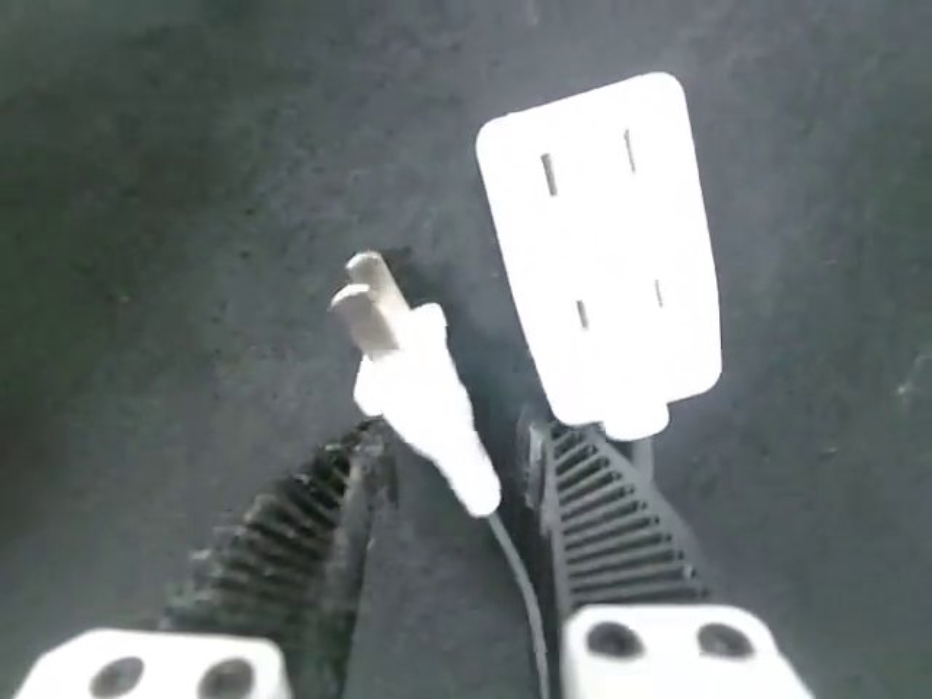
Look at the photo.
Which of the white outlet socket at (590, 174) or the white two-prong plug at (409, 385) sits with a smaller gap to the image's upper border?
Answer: the white outlet socket
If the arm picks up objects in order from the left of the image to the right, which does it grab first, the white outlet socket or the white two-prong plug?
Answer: the white two-prong plug
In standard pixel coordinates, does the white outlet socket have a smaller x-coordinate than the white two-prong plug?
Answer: no
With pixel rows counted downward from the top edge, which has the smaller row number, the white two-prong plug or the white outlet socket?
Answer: the white outlet socket
